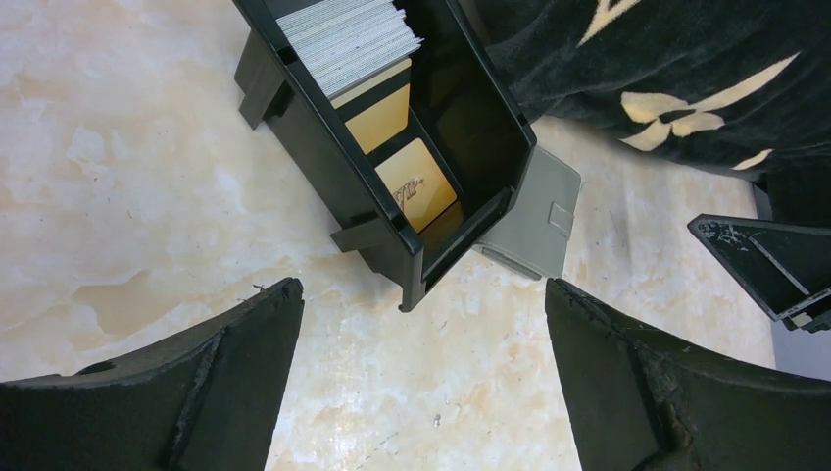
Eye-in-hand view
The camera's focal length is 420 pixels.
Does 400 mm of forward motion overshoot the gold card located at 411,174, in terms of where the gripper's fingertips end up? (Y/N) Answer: Y.
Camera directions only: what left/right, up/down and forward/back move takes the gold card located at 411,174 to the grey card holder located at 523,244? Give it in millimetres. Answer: Right by 86 mm, down by 51 mm, forward by 25 mm.
